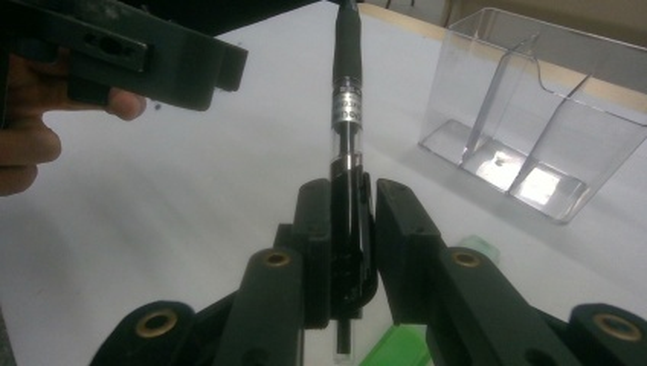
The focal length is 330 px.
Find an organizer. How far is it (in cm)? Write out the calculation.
Pixel: (536, 118)
Opposite edges: (515, 198), (560, 28)
Span in pixels = √((560 − 515)² + (198 − 28)²) = 176 px
Real span ≈ 11.9 cm
Distance = focal length × real span ÷ span in pixels = 330 × 11.9 ÷ 176 = 22.3 cm
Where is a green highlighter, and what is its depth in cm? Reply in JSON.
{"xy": [400, 349], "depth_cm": 16.3}
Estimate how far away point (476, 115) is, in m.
0.24
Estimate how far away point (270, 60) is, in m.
0.40
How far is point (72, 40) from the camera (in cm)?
9.0
